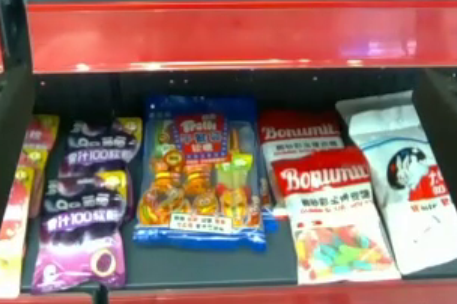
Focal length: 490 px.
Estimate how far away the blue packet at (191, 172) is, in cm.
64.6
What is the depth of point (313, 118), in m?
0.743
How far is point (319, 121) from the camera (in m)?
0.733
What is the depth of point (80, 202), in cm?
64.9
